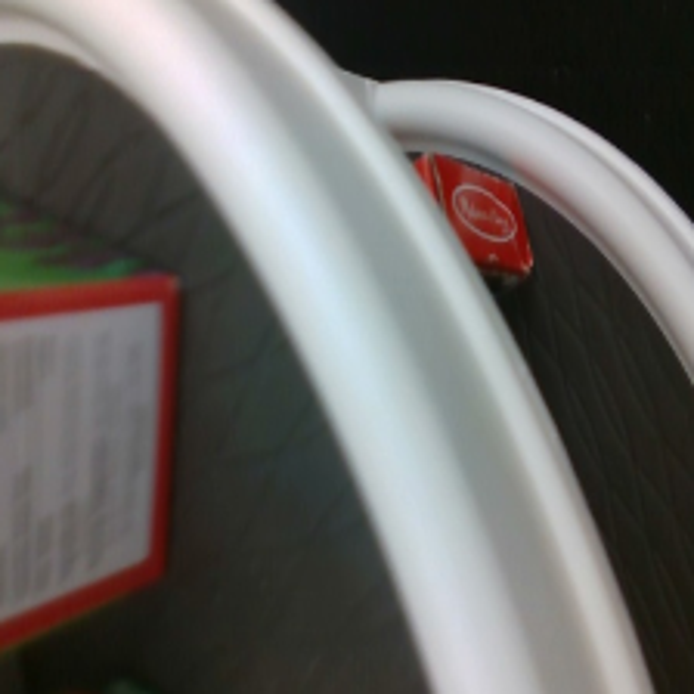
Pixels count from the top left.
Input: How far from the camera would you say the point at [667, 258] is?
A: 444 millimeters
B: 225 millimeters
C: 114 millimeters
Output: B
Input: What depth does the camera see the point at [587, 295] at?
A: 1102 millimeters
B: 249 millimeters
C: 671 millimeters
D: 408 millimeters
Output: B
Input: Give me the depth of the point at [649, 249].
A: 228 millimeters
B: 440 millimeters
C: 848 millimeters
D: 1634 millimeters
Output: A
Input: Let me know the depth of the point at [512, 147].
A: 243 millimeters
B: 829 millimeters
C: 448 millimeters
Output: A
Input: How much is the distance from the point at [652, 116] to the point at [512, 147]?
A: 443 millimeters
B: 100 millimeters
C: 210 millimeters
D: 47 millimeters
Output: D
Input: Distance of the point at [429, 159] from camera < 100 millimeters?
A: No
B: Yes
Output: A
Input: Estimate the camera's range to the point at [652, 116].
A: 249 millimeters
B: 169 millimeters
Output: A
